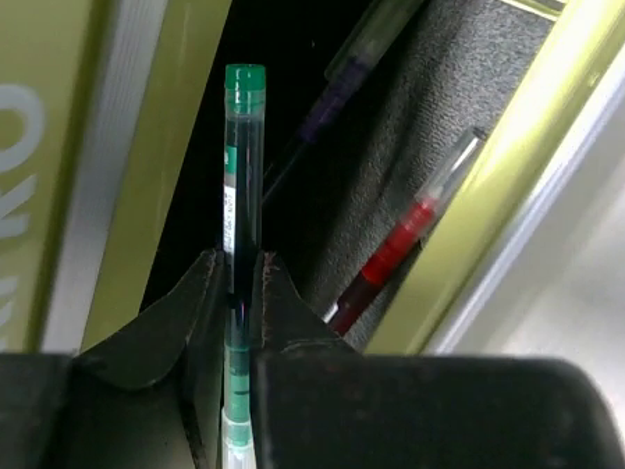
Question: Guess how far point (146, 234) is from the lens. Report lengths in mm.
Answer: 153 mm.

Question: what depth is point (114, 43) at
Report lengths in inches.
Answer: 4.1 in.

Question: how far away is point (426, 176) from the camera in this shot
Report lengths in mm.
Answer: 216 mm.

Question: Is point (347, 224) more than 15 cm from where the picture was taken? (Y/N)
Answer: Y.

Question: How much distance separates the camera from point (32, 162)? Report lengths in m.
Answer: 0.103 m.

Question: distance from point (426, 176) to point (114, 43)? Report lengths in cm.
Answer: 14.0 cm.

